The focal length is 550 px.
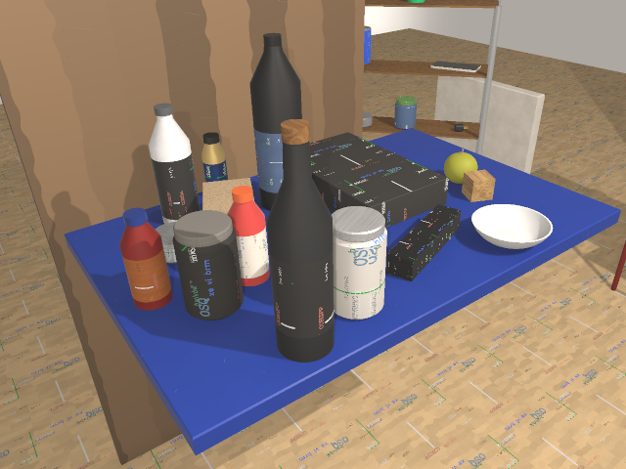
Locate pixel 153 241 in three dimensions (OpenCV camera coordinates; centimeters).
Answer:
(-21.8, 1.0, 75.6)

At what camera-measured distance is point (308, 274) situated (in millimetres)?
629

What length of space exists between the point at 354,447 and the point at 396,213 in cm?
91.6

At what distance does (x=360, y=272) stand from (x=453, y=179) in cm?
46.6

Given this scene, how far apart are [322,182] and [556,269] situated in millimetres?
1677

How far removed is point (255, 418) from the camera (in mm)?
652

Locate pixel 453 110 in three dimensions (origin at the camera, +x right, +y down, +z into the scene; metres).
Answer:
(0.580, -0.512, 2.285)

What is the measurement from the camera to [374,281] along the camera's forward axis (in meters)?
0.734

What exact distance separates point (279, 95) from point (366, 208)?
0.971 feet

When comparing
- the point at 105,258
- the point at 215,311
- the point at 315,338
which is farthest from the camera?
the point at 105,258

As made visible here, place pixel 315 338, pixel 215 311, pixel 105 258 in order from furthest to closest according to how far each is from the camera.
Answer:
1. pixel 105 258
2. pixel 215 311
3. pixel 315 338

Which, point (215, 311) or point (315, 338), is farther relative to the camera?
point (215, 311)

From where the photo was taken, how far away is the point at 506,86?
2.054 metres

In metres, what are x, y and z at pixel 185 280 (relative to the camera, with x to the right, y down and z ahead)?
(-0.171, 0.062, 0.744)

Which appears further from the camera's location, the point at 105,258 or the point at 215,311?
the point at 105,258

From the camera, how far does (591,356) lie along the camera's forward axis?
1900 millimetres

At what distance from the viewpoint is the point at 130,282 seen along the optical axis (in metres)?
0.783

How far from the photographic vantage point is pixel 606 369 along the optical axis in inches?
72.59

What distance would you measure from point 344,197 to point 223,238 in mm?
327

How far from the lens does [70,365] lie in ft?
6.354

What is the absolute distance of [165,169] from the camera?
3.093ft

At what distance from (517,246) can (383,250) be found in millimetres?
277
